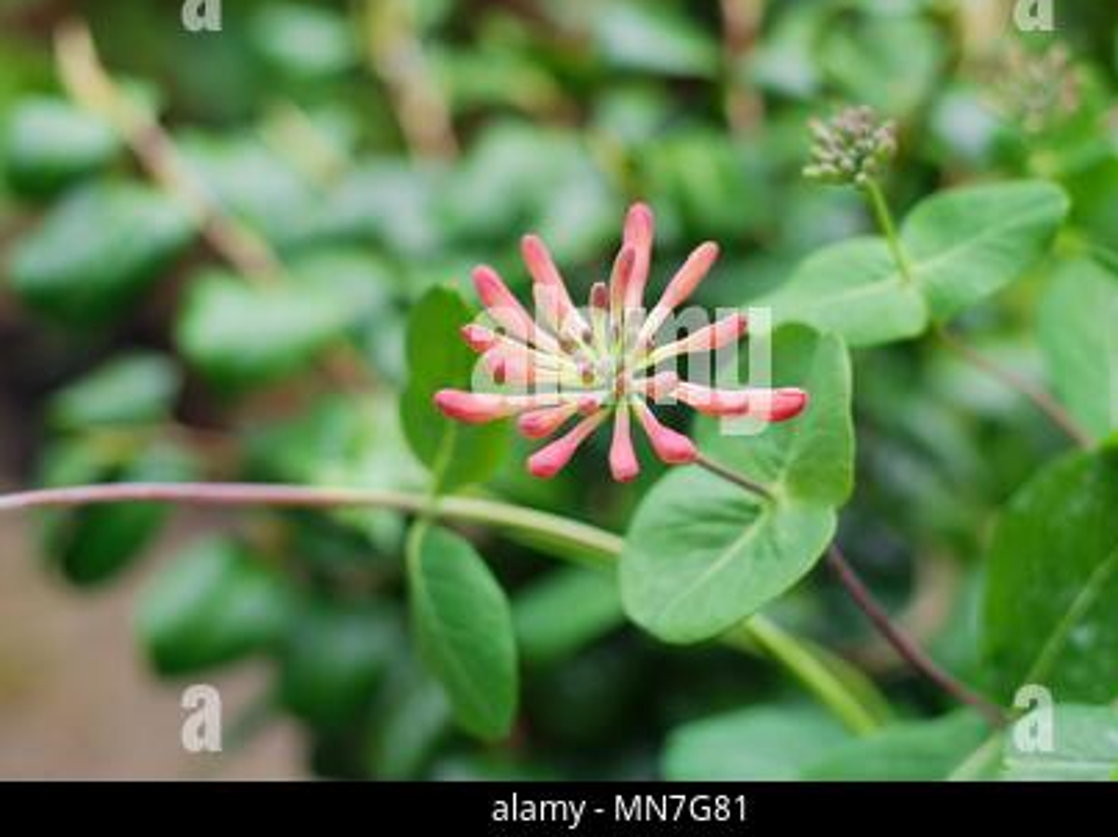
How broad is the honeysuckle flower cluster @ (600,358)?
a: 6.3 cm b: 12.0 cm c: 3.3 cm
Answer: a
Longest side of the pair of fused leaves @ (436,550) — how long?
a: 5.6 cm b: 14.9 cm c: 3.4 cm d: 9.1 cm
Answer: d
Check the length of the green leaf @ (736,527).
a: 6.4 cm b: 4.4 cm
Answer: a
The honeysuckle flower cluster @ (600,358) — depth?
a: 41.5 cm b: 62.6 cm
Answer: a
